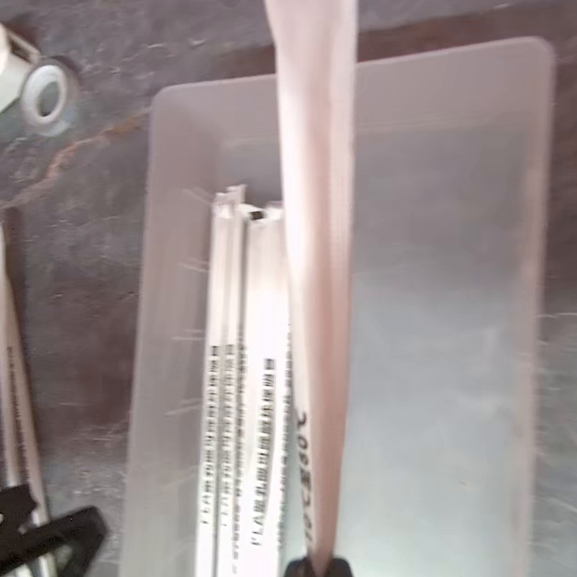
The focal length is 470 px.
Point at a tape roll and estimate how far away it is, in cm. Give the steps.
Location: (50, 95)
Opposite edges: (42, 134), (56, 61)
Apparent size = √((56 - 42)² + (134 - 61)²) = 74 px
Physical size ≈ 4.8 cm
Distance = focal length × physical size / apparent size = 470 × 4.8 / 74 = 30.5 cm
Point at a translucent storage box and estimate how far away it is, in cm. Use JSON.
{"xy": [433, 406], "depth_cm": 22.7}
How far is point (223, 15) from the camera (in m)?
0.284
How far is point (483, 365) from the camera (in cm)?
22.0
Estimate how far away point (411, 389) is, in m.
0.231
